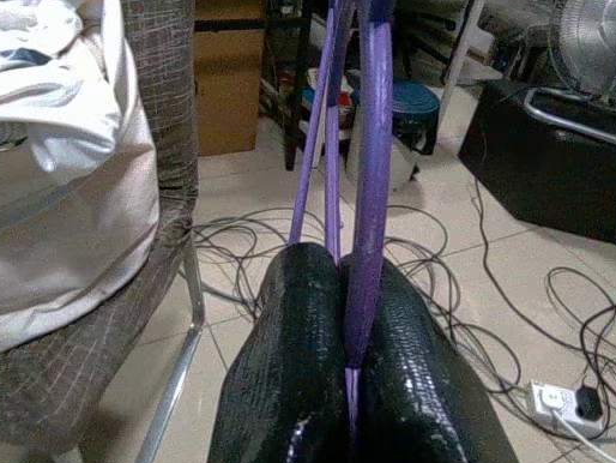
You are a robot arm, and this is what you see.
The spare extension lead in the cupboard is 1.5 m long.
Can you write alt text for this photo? A gripper with black, ridged fingers and purple bands points toward a tiled floor strewn with cables.
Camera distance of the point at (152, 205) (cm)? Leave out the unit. 63.6
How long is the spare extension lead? 1.5 m
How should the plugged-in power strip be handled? Keep it dry; don't yank cords
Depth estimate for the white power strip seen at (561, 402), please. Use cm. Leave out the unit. 103.0
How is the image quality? Grainy and a little soft
